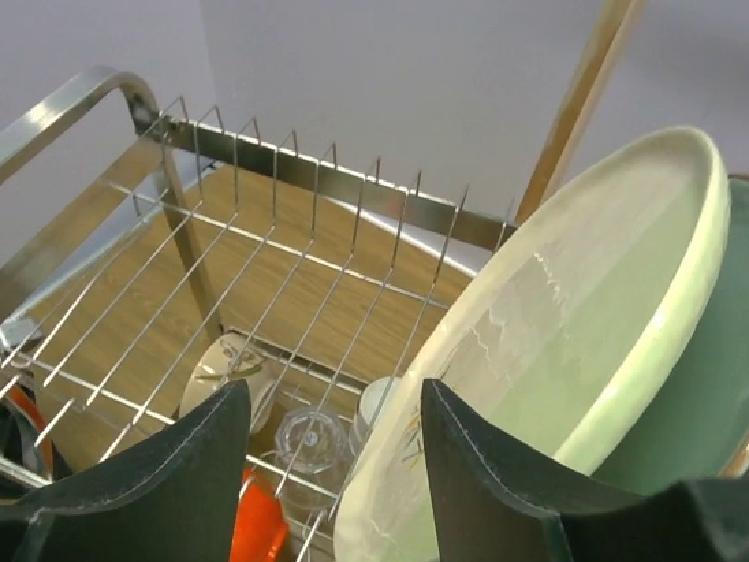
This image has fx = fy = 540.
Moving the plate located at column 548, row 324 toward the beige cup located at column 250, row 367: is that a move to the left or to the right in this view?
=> Left.
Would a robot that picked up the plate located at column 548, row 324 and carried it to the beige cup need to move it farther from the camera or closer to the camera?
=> Farther.
